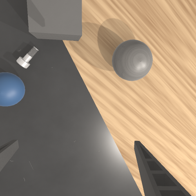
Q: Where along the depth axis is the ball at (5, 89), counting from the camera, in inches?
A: about 7.8 in
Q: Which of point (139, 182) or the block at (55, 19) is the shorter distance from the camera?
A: the block at (55, 19)
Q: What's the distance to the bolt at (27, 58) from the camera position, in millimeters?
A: about 224 mm
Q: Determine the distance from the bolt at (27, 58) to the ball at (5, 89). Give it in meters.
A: about 0.051 m
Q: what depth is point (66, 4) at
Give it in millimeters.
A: about 179 mm
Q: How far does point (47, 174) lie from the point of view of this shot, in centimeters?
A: about 27.6 cm
